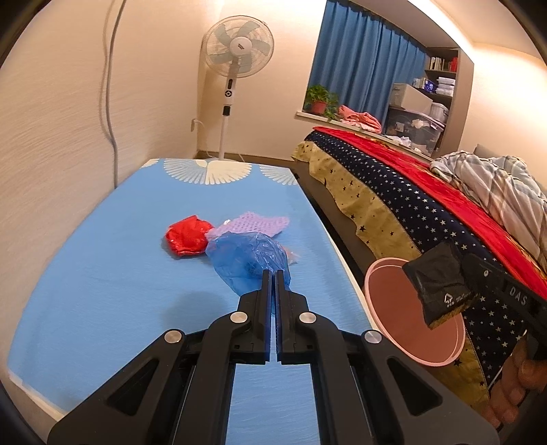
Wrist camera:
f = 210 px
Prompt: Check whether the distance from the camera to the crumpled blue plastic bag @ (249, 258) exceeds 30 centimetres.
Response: No

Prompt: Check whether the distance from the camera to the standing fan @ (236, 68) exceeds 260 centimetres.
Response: No

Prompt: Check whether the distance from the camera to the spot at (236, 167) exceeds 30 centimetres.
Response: Yes

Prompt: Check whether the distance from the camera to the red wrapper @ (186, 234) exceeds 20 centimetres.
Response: Yes

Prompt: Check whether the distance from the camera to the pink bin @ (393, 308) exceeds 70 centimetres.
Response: No

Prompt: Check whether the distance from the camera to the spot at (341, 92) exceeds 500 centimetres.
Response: No

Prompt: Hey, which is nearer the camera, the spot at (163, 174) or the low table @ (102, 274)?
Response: The low table @ (102, 274)

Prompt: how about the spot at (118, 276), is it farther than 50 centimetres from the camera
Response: No

